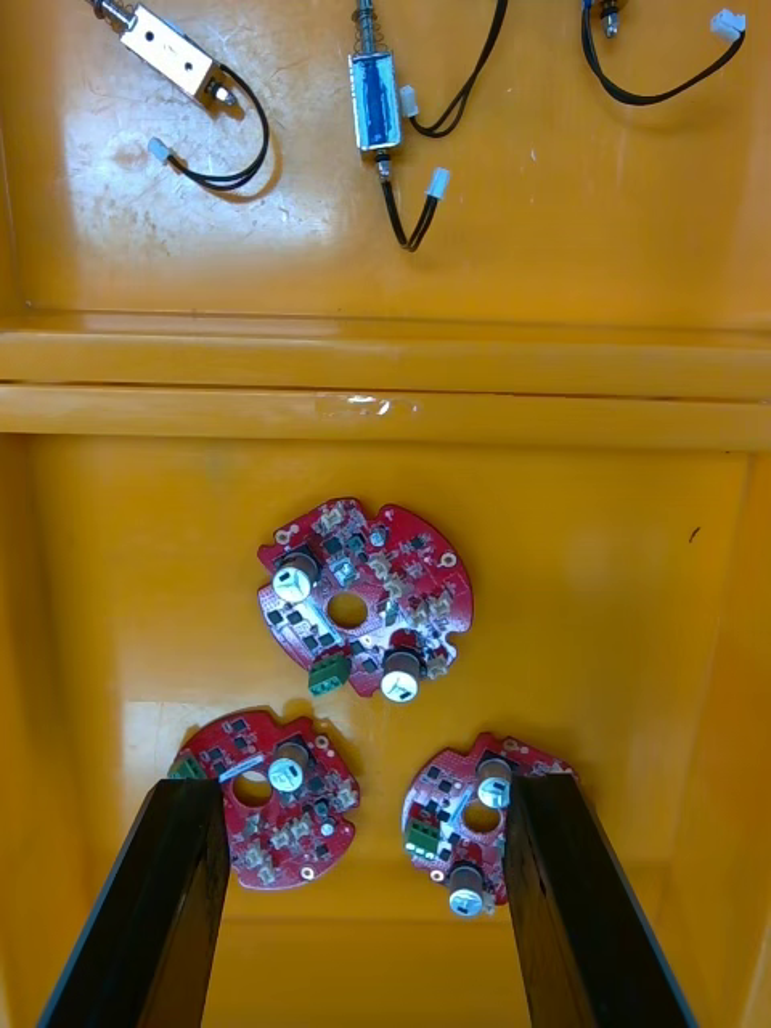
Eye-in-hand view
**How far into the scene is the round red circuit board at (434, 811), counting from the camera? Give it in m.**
0.304 m

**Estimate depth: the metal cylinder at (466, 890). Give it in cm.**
29.6 cm

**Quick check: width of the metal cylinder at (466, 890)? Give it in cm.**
1.6 cm

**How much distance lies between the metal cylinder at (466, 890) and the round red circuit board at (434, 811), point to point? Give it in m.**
0.038 m

